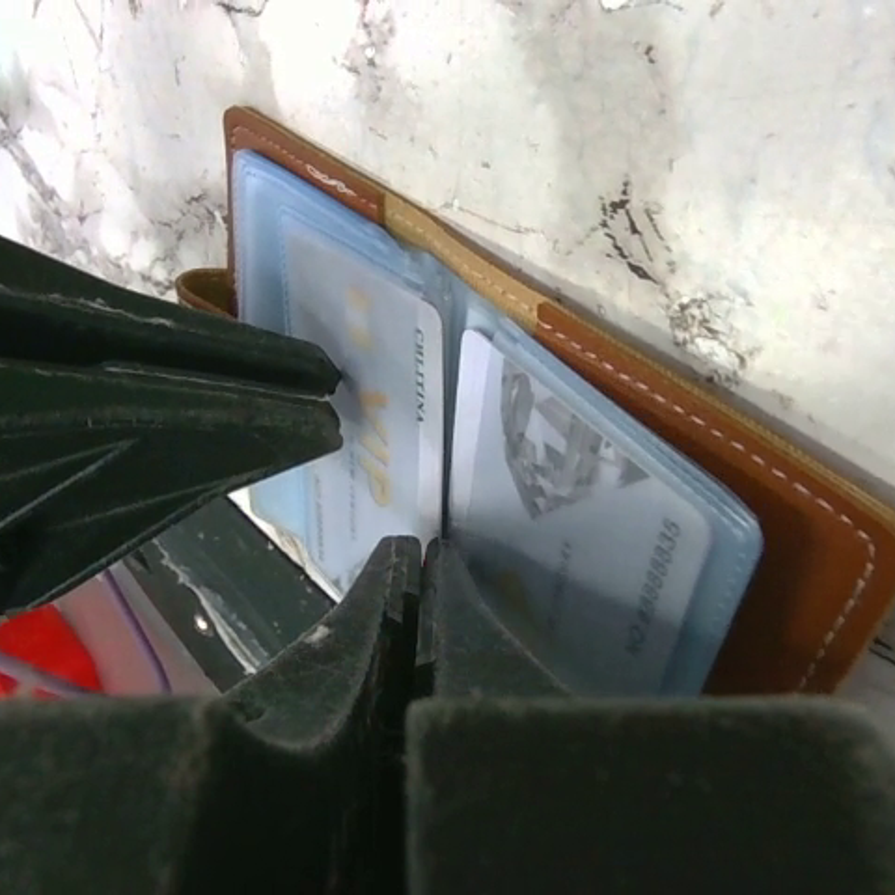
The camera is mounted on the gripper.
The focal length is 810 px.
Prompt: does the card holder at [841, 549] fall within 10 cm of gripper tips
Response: yep

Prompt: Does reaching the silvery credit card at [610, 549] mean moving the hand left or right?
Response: right

